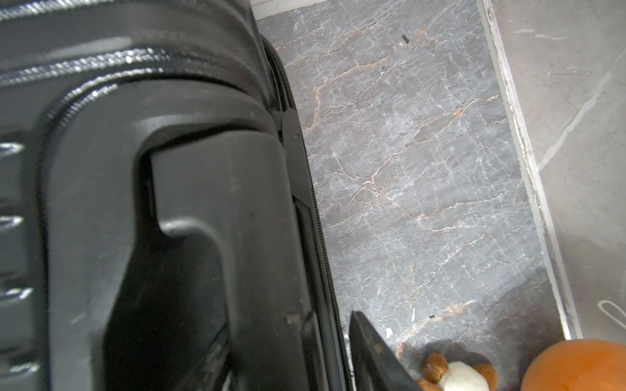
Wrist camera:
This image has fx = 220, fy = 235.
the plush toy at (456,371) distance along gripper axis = 6.3 cm
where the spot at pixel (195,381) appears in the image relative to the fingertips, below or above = below
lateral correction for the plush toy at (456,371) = right
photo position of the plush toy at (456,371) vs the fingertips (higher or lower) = lower
